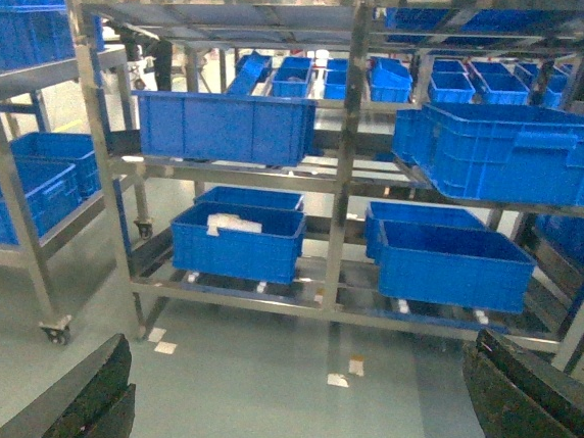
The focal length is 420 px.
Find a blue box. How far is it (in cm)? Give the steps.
Position in the image: (260, 131)
Edge pixels: (221, 160), (225, 95)
Apparent span = √((225 − 221)² + (160 − 95)²) = 65 px
Physical span ≈ 16.5 cm
Distance = focal length × physical span ÷ apparent span = 420 × 16.5 ÷ 65 = 106.6 cm
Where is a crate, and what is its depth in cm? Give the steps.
Position in the image: (264, 256)
Edge pixels: (173, 236), (300, 248)
Apparent span = √((300 − 173)² + (248 − 236)²) = 128 px
Physical span ≈ 41.5 cm
Distance = focal length × physical span ÷ apparent span = 420 × 41.5 ÷ 128 = 136.2 cm
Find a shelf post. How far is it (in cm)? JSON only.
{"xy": [331, 289], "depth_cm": 119.1}
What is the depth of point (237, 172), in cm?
106.5
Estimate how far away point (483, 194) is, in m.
0.864
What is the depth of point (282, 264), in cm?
131.7
